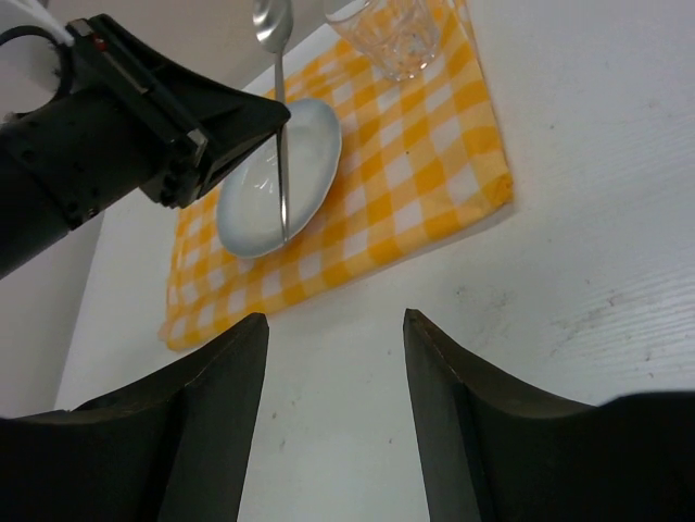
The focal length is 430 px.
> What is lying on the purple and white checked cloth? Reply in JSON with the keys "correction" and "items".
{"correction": "The checked cloth is yellow and white, not purple and white.", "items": ["plate", "clear glass"]}
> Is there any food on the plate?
No, the plate has no food on it.
> distance camera the bare counter seen at (565, 272)
Answer in a sentence.
Along the camera's viewing axis, the bare counter seen at (565, 272) is 26.9 centimeters out.
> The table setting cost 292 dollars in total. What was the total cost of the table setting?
The table setting cost 292 dollars in total.
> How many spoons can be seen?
One spoon
